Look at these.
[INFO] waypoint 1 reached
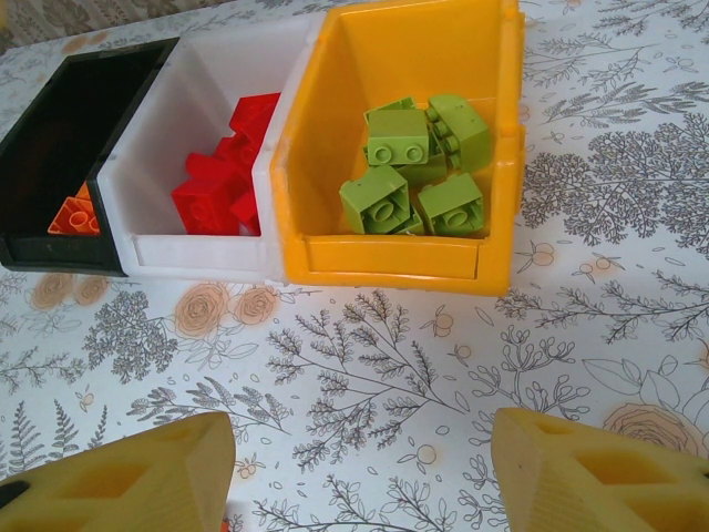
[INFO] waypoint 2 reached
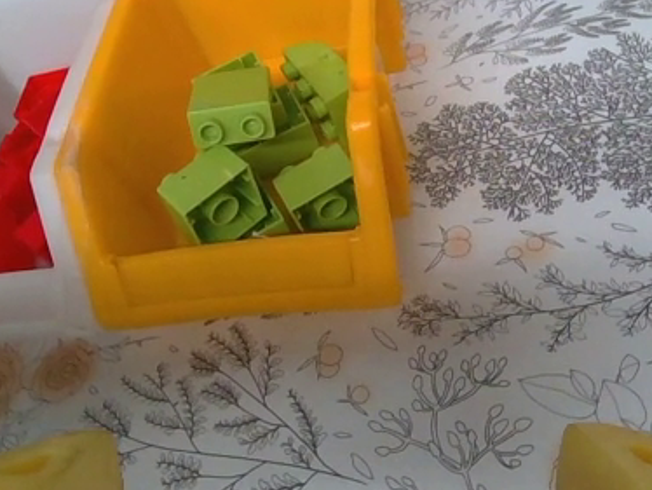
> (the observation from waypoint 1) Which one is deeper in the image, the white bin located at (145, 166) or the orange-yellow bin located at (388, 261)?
the white bin
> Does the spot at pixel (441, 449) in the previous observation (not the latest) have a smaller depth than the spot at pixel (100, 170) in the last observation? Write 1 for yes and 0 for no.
1
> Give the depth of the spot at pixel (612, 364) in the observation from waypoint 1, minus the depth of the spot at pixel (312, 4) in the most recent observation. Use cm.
-12.3 cm
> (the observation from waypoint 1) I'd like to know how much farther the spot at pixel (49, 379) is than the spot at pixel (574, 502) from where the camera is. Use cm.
approx. 23.5 cm
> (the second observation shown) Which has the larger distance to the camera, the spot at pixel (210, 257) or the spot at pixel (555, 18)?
the spot at pixel (555, 18)
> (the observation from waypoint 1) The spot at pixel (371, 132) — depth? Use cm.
approx. 22.7 cm
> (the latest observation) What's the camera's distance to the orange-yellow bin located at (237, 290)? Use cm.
approx. 24.9 cm
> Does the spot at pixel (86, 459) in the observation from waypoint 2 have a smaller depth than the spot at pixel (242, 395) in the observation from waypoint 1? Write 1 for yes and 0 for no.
1
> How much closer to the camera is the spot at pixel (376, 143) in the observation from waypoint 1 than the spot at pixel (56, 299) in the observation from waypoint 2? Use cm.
4.3 cm
